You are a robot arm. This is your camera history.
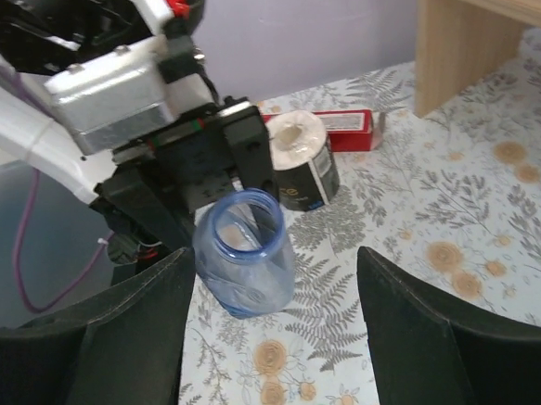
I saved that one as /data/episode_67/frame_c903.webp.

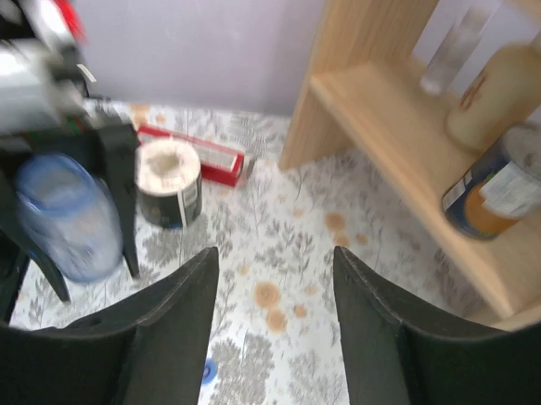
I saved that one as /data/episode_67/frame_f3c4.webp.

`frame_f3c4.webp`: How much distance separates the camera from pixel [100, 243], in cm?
23.1cm, roughly.
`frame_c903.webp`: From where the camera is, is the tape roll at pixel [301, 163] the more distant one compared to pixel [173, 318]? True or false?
True.
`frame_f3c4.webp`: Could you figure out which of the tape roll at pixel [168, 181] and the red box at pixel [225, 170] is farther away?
The red box is the farther one.
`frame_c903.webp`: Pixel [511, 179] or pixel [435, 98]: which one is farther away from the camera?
Farther: pixel [435, 98]
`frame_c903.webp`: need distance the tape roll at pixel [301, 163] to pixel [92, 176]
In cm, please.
Straight line: 25.1cm.
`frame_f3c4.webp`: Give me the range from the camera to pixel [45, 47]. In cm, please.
17.3cm from the camera.
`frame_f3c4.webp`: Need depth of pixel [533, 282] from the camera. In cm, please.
It's about 37.2cm away.
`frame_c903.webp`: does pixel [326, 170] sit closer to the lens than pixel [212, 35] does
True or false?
True.
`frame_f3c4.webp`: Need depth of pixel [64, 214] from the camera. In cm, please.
I'd estimate 18.3cm.
